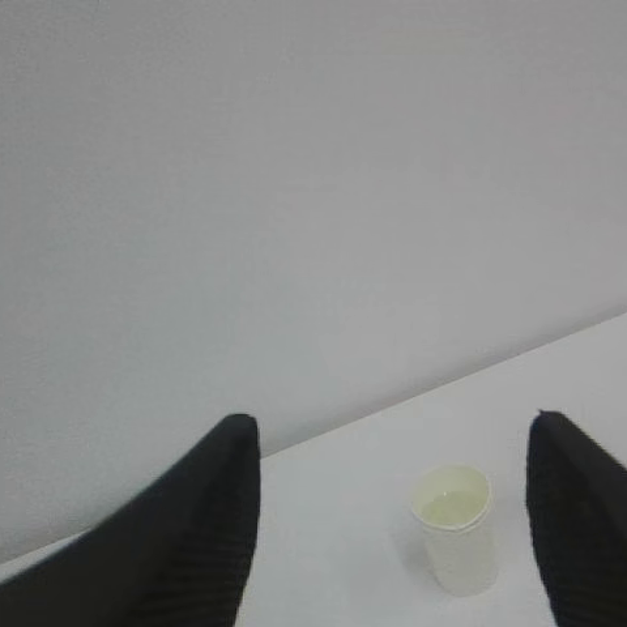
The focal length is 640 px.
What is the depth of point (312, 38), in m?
0.61
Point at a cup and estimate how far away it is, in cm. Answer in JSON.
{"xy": [452, 495], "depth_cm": 55.0}
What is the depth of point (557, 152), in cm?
75.5
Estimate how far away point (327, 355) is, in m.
0.76
